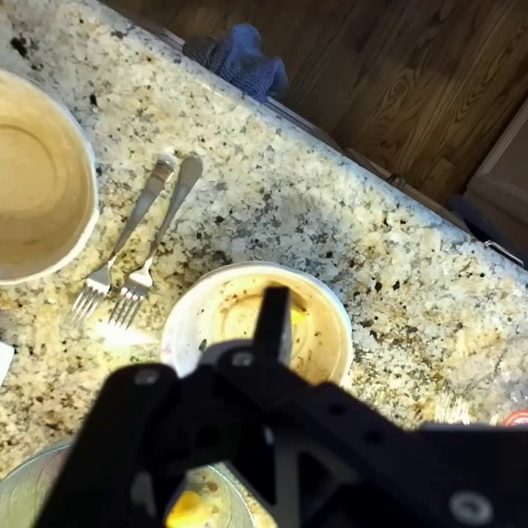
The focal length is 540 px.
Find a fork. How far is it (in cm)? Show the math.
Location: (134, 292)
Endpoints: (118, 326), (198, 159)
Span in the image = √((198 − 118)² + (326 − 159)²) = 185 px
True span ≈ 21.1 cm
Distance from the camera = focal length × true span ÷ span in the image = 540 × 21.1 ÷ 185 = 61.6 cm
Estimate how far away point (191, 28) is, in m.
1.341
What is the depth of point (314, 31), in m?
1.375
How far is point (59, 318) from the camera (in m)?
0.598
